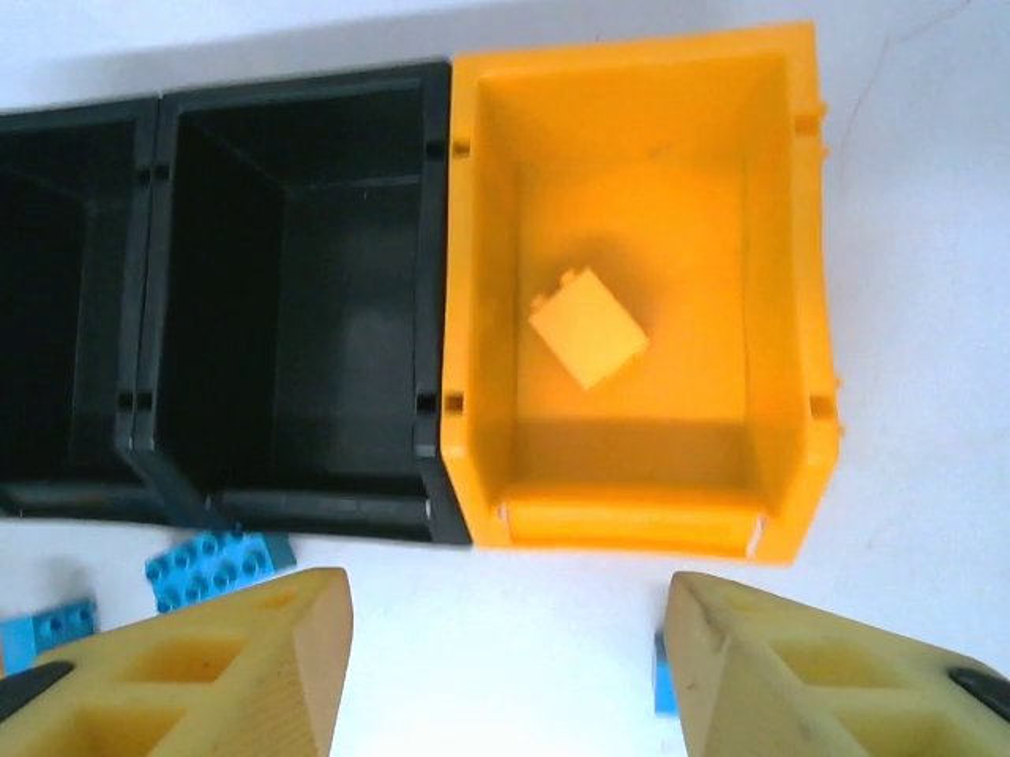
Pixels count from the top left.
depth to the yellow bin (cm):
19
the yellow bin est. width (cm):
12
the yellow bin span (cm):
18
